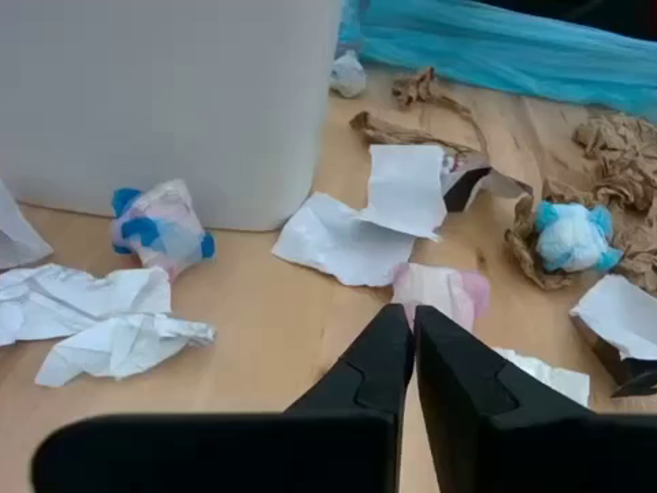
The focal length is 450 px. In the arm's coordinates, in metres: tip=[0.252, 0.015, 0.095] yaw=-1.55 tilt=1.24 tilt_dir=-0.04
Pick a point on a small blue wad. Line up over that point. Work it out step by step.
Small blue wad: pixel (572, 236)
Going straight down, the gripper lands: below the picture
Offset right in the picture: about 0.131 m
Offset up in the picture: about 0.154 m
Picture right, in the arm's axes = (cos(yaw), sin(yaw)) = (cos(-1.55), sin(-1.55)) = (0.021, -1.000)
Picture up, in the arm's axes = (-sin(yaw), cos(yaw)) = (1.000, 0.021)
Move = offset right * picture right + offset up * picture up = 0.131 * (0.021, -1.000) + 0.154 * (1.000, 0.021) = (0.157, -0.128) m
New position = tip + move = (0.252, 0.015) + (0.157, -0.128) = (0.409, -0.113) m
Length of the move = sqrt(0.157^2 + (-0.128)^2) = 0.203 m
Lined up before the move (within 0.02 m)? 0.203 >= 0.02, so no
